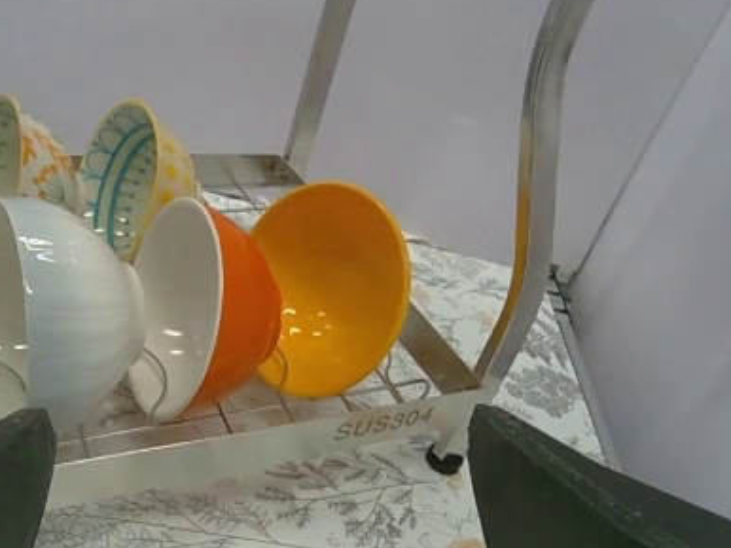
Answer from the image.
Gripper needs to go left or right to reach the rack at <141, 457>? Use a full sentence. Compared with the jaws, the rack at <141, 457> is off to the left.
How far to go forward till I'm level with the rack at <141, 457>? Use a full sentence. Only counting the approach direction, the rack at <141, 457> is forward of the fingertip plane by 9.0 centimeters.
